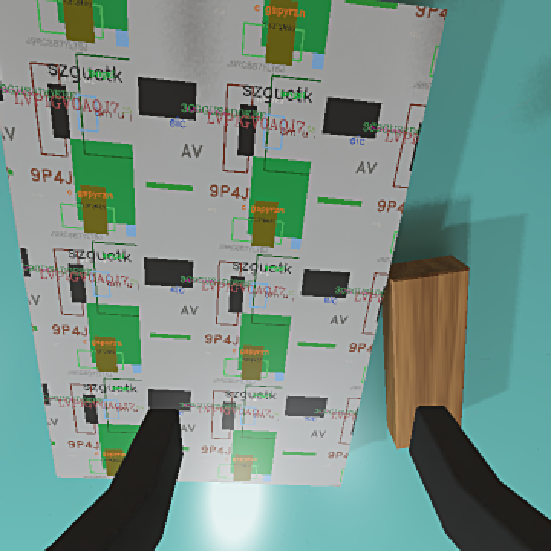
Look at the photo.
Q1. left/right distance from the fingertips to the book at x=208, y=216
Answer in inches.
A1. 1.3 in to the left, more or less.

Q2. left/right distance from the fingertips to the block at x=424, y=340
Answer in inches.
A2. 2.8 in to the right, more or less.

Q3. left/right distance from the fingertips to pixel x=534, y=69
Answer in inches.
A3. 4.2 in to the right, more or less.

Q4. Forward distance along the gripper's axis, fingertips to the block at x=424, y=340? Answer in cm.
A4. Around 7.1 cm forward.

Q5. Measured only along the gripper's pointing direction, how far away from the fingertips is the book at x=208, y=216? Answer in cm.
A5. About 7.0 cm.

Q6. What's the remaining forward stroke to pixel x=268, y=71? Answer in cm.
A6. Pixel x=268, y=71: 6.9 cm.

